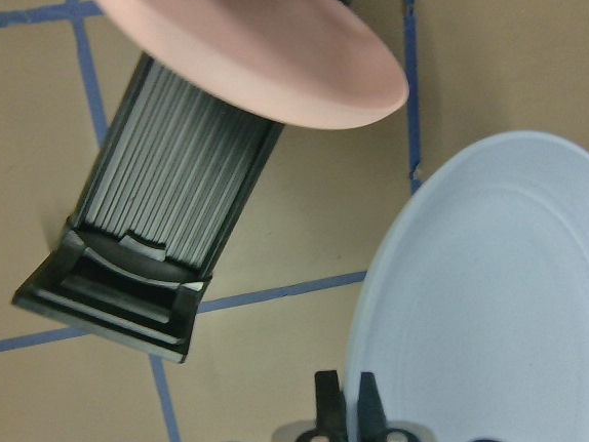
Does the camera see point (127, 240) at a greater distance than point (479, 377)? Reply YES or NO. YES
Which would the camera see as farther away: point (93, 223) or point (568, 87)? Point (568, 87)
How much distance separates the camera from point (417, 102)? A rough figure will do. Around 39 cm
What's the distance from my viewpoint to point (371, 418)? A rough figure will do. Around 12 cm
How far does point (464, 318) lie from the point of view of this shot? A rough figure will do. Around 20 cm
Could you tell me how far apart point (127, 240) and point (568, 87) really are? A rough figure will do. Around 39 cm
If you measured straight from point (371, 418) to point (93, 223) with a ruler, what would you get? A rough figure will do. Around 29 cm
